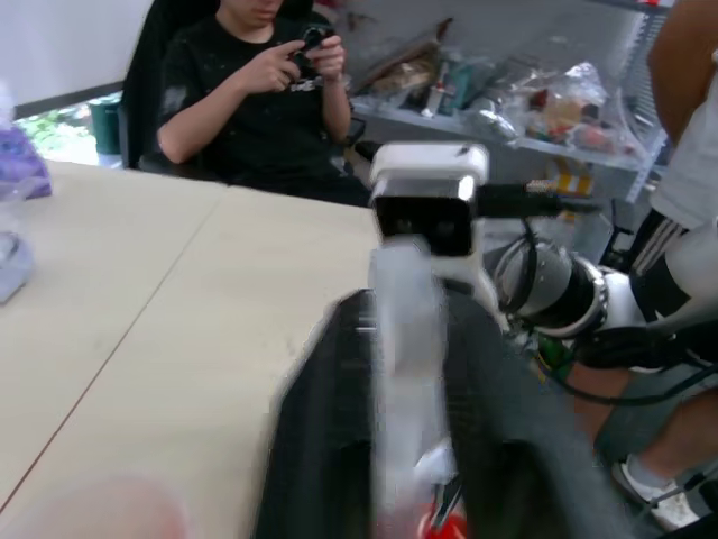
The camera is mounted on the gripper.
Prompt: Who is nearer to the camera, pixel (89, 394) or pixel (12, 314)?
Response: pixel (89, 394)

Prompt: Depth estimate for pixel (668, 67), please.
Response: 84.2 cm

Prompt: which is nearer, pixel (132, 499) or pixel (56, 405)
Response: pixel (132, 499)

